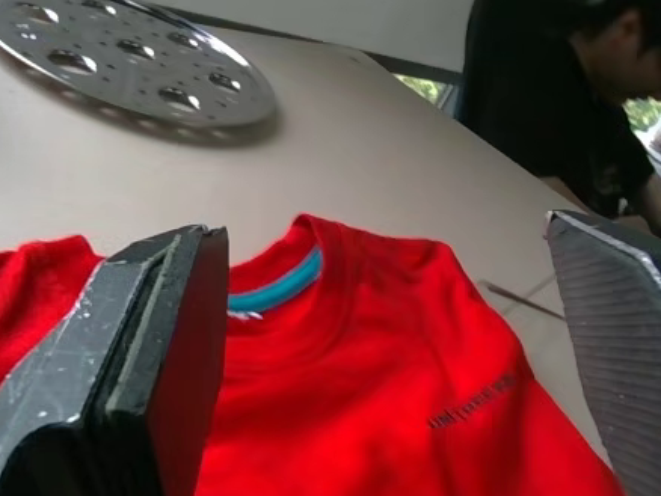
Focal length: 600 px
Estimate how far from the lens the spot at pixel (26, 249) is. Answer in cm. Digits only. 22.2
What's the front-to-back distance from the spot at pixel (243, 471) to the spot at pixel (367, 73), relative to the camera, in cm? Digits only. 58.2
Report the depth value at the spot at pixel (295, 415). Answer in cm. Digits only. 22.7
Work out how far the spot at pixel (403, 254) is from the spot at pixel (344, 272). Answer in cm. Digits only. 6.2
How much distance lies between the spot at pixel (295, 415) and the spot at pixel (367, 73), point to point, in cm? Digits only. 63.2
How far apart are the spot at pixel (243, 471) and the spot at pixel (246, 282) in real space, point to point, in cm? Digits only. 9.6
